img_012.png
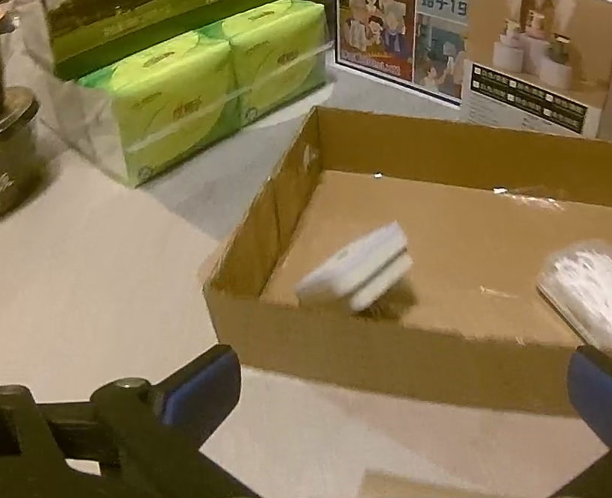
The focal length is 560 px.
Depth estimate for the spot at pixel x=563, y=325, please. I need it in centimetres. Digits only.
33.2
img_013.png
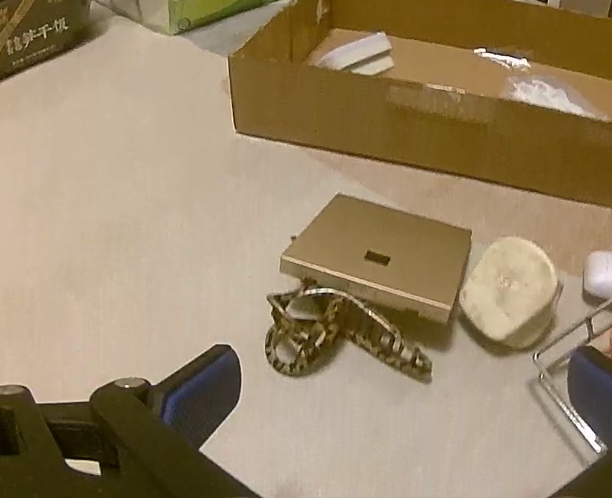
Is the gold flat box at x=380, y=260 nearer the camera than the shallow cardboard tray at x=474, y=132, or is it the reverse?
gold flat box
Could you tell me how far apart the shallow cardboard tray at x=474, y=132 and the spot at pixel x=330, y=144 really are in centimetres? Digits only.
10.1
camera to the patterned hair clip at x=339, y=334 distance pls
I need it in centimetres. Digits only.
27.9
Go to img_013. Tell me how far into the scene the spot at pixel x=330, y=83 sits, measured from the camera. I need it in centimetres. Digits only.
34.9
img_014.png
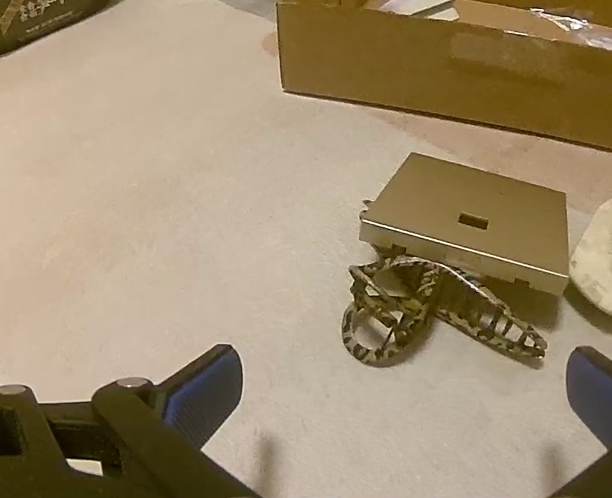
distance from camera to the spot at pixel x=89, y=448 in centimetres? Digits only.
9.1
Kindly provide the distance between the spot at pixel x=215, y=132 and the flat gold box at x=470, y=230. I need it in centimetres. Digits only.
17.8
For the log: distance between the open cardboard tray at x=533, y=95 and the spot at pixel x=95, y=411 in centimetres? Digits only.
28.6
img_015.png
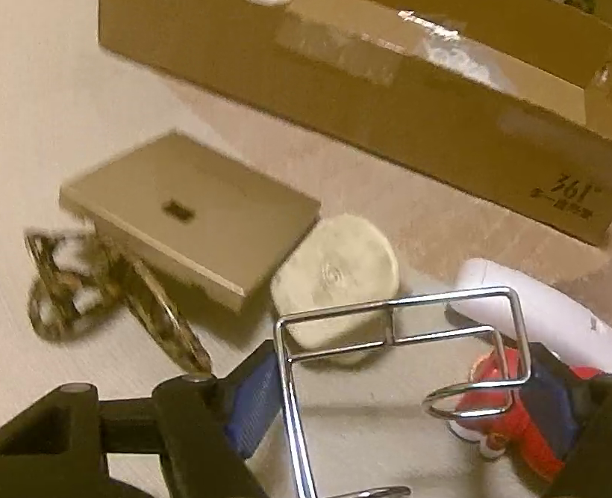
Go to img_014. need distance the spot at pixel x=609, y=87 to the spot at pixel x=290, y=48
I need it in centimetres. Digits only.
19.3
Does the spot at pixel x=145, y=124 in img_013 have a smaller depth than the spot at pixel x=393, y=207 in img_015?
No.
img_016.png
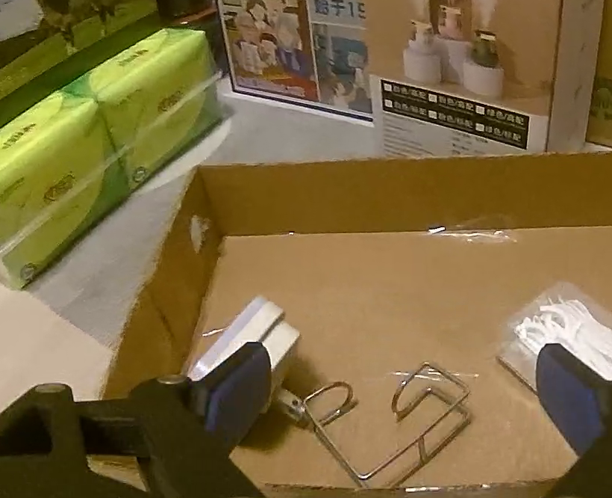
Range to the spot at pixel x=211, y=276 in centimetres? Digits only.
37.1
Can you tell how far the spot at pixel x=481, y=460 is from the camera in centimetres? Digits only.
25.1
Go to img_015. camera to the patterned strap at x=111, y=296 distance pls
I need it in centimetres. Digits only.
21.1
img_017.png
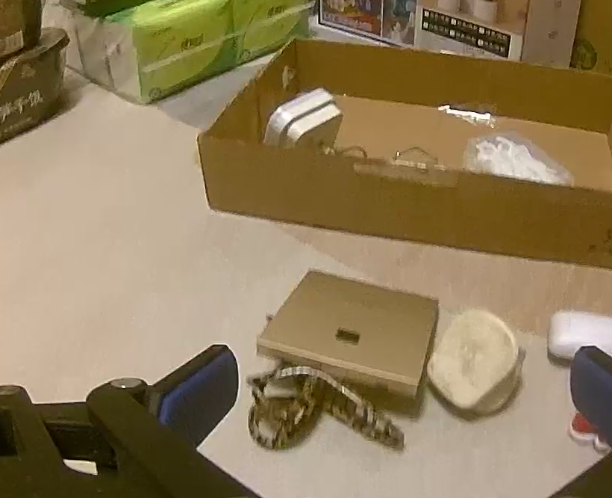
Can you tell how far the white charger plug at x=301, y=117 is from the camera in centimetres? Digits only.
41.5
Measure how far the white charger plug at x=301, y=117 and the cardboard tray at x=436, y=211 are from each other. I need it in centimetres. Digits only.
12.8
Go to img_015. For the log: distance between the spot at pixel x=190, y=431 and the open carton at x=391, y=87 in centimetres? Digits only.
22.2
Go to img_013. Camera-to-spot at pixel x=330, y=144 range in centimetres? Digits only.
38.4
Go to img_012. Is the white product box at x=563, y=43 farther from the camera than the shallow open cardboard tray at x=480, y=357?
Yes.
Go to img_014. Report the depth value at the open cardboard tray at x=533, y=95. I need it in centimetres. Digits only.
29.1
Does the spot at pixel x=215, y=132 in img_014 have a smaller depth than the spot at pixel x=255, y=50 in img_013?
Yes.
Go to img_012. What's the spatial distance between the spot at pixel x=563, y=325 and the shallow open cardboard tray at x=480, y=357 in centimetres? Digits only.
10.6
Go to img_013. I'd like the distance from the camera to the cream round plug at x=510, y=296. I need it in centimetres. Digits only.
25.3
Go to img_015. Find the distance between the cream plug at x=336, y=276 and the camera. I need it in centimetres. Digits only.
20.0
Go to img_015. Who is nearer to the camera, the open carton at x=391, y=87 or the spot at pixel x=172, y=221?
spot at pixel x=172, y=221
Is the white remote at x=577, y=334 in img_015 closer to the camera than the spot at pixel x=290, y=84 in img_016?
Yes.
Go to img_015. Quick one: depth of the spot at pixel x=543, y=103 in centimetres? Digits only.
38.9
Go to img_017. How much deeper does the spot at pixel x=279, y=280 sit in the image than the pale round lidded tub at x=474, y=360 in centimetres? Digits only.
9.7
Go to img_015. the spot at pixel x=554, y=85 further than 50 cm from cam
No.
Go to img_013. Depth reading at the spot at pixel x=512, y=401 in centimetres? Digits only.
24.4
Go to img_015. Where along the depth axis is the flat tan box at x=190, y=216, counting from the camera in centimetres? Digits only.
21.5
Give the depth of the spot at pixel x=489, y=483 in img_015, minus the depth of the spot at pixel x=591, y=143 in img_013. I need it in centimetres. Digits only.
-12.2
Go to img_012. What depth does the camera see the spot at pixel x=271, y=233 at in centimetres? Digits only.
37.4
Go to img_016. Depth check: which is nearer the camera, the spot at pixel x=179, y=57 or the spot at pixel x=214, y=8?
spot at pixel x=179, y=57
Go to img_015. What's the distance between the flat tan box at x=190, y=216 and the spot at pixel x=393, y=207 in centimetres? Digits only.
11.0
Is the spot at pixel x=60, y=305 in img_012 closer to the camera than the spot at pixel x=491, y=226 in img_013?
No.
